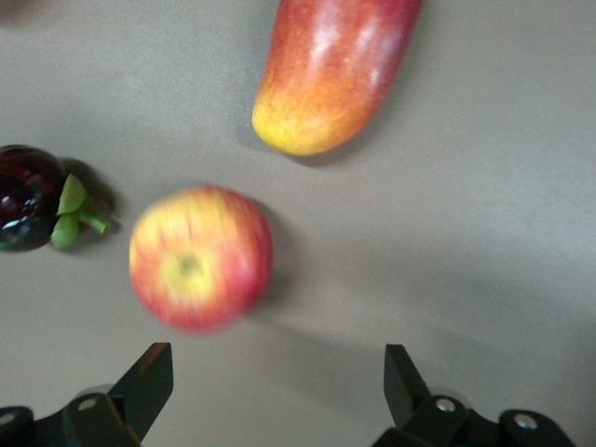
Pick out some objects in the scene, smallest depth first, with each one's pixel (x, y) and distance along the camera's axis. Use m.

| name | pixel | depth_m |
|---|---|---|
| red yellow apple | [331, 65] | 0.161 |
| red yellow apple | [200, 258] | 0.166 |

